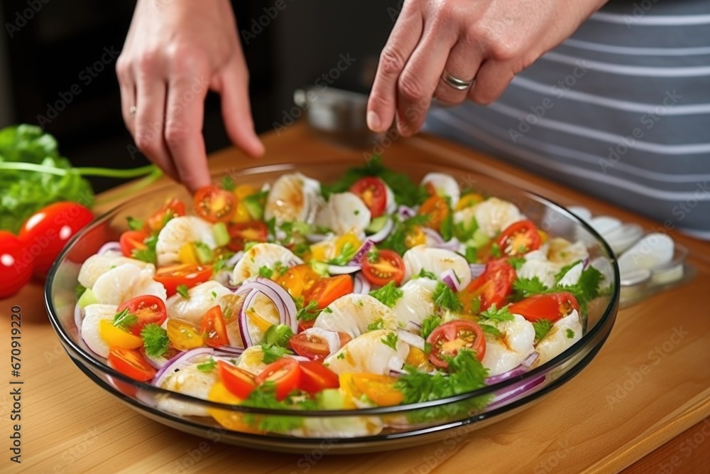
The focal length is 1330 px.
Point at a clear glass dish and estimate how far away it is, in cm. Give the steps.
Location: (377, 416)
Edge pixels: (57, 330), (611, 326)
Span in the image = √((611 - 57)² + (330 - 326)²) = 554 px
Physical span ≈ 34.7 cm
Depth = focal length × physical span / span in the image = 1330 × 34.7 / 554 = 83.3 cm
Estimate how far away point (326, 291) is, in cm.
92.9
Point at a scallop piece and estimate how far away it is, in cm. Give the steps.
Location: (370, 354)
Edge pixels: (324, 363), (408, 346)
Span in the image = √((408 - 324)² + (363 - 346)²) = 86 px
Physical span ≈ 5.4 cm
Depth = focal length × physical span / span in the image = 1330 × 5.4 / 86 = 83.5 cm
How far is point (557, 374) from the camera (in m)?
0.83
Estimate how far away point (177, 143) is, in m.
1.06
